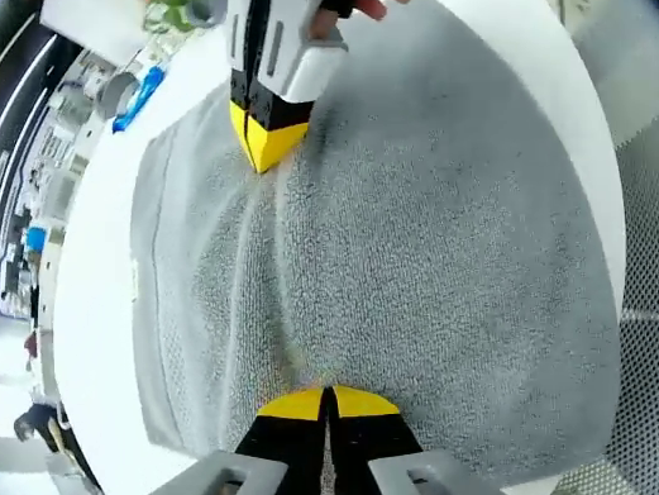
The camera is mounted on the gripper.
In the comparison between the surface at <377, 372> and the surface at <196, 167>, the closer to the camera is the surface at <377, 372>.
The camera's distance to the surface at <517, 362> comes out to 3.2 in.
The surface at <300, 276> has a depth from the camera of 5.1 in.
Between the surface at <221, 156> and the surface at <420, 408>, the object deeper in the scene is the surface at <221, 156>.
